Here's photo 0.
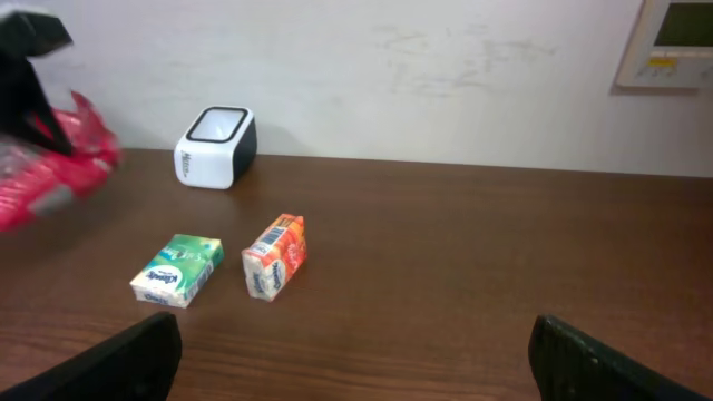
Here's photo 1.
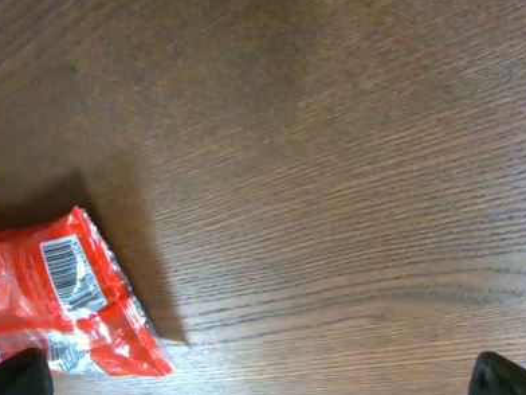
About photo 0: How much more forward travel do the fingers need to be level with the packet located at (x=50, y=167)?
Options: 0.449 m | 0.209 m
0.209 m

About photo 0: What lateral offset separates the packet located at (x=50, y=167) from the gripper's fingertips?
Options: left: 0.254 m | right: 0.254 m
left: 0.254 m

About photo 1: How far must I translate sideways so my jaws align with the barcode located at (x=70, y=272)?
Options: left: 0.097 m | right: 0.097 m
left: 0.097 m

